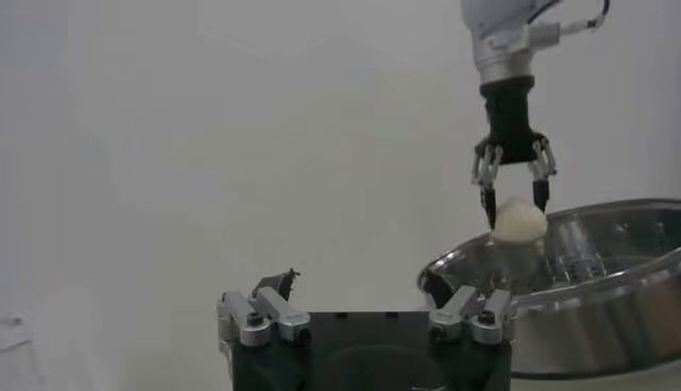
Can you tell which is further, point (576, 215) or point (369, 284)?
point (369, 284)

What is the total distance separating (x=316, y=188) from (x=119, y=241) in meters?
0.329

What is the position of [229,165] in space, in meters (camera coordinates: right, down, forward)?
(-0.189, -0.053, 0.584)

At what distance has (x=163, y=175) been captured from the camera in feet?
1.852

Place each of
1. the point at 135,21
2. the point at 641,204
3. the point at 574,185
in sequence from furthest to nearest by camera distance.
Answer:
the point at 574,185
the point at 135,21
the point at 641,204

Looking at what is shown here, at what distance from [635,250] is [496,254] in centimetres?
16.3

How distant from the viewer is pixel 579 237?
0.480 m

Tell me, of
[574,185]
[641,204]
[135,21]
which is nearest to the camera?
[641,204]

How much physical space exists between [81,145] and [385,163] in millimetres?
494

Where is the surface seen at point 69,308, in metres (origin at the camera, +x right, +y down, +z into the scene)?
(-0.430, 0.176, 0.547)

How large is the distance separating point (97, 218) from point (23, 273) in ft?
0.434

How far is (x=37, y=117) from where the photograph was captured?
52.4 centimetres

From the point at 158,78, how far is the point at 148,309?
375 millimetres

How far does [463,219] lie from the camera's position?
2.174 feet

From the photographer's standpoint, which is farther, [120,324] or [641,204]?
[120,324]

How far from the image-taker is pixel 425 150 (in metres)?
0.648

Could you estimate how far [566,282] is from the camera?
0.462 m

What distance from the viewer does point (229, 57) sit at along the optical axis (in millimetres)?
574

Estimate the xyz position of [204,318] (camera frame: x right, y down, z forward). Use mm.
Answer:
(-233, 206, 591)

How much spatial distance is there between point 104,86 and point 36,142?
0.131m

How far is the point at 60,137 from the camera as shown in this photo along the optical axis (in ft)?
1.744

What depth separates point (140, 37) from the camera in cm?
54.4
